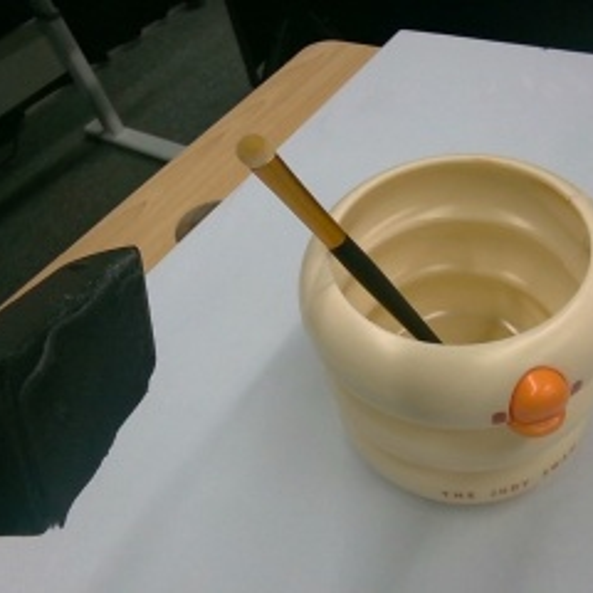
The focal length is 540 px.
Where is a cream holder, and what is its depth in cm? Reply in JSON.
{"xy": [487, 238], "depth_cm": 21.5}
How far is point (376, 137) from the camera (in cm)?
37.5
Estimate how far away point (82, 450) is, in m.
0.074
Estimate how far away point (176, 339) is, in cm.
28.9
